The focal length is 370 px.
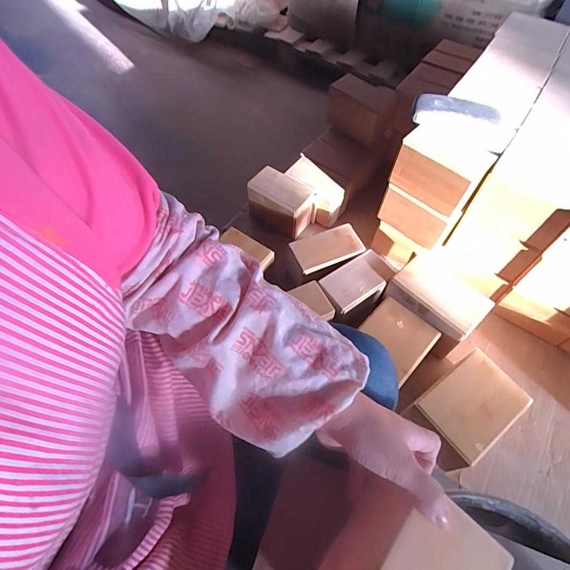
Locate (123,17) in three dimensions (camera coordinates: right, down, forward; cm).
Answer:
(-77.5, -128.5, 176.9)

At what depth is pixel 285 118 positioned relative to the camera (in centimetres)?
138.4

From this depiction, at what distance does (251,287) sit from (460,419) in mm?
466

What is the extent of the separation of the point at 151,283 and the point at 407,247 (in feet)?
2.110

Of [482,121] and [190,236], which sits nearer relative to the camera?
[190,236]

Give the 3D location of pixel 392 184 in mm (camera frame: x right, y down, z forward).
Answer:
(213, -200, 735)

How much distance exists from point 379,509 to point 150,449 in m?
0.230

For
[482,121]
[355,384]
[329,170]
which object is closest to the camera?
[355,384]

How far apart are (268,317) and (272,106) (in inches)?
51.87

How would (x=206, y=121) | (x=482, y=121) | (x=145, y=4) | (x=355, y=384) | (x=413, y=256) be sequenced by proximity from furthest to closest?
(x=145, y=4) > (x=206, y=121) > (x=413, y=256) > (x=482, y=121) > (x=355, y=384)

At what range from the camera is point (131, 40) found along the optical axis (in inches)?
67.49

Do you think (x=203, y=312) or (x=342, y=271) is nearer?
(x=203, y=312)

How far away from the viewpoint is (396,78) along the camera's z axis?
130.6 centimetres

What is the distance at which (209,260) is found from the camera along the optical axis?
1.057 ft

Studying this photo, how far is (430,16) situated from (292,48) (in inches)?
20.69

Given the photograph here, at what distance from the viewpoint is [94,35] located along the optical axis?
1.748 meters

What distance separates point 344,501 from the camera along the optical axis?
39.8 centimetres

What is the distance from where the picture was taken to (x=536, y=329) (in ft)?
2.527

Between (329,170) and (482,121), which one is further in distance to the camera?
(329,170)

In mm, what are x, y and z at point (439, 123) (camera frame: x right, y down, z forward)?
(273, -286, 653)

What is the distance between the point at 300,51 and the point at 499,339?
129.8cm

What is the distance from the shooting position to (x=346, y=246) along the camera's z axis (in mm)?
786

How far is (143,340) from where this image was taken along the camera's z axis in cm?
39.6
